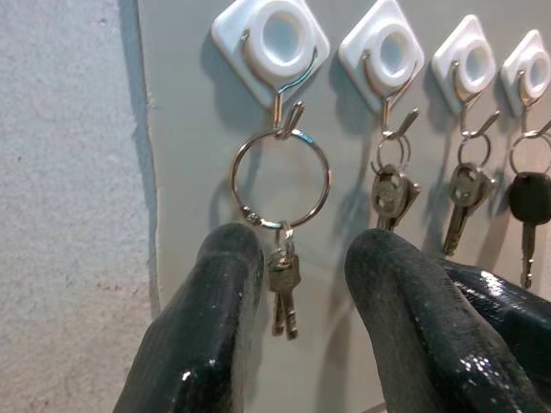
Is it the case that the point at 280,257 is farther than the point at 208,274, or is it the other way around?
the point at 280,257

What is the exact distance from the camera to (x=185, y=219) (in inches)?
6.34

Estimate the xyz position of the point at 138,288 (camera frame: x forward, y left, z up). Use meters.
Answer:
(0.160, 0.056, -0.033)

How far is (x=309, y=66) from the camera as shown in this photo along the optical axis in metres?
0.167

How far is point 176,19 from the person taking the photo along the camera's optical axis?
0.469 ft

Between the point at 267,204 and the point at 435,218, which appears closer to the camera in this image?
the point at 267,204

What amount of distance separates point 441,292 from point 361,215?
0.132 meters

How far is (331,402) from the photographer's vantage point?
220 mm

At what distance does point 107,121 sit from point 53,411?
0.378ft

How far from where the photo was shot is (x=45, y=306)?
14.6 centimetres

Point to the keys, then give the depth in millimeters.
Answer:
[283, 281], 166 millimeters

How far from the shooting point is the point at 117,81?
0.141 m

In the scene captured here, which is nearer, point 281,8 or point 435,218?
point 281,8

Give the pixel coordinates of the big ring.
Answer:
[281, 182]

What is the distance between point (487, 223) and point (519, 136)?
61 mm

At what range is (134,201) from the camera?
152mm

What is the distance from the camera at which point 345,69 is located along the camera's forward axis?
177mm

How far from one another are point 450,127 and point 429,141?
0.017m

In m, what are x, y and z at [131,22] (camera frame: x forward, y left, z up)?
(0.139, 0.051, 0.065)
